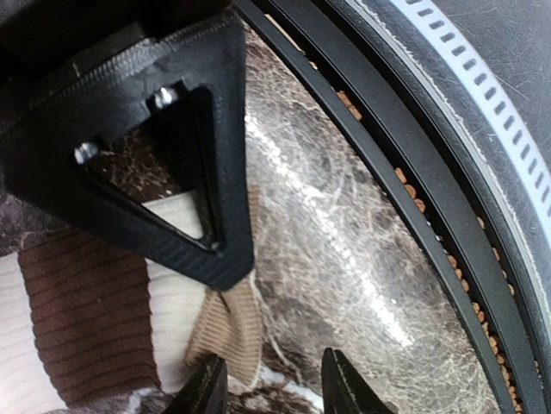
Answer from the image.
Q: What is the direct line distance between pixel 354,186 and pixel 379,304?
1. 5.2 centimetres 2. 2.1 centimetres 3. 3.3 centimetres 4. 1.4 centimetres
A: 1
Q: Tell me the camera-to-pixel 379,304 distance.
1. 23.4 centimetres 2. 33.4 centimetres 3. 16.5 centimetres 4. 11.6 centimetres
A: 4
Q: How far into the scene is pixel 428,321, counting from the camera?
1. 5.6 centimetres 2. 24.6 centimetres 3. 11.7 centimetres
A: 3
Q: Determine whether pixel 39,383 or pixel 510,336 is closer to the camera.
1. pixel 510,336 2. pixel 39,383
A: 2
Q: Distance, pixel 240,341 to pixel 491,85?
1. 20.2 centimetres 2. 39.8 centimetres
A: 1
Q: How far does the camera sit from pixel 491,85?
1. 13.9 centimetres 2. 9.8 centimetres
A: 1
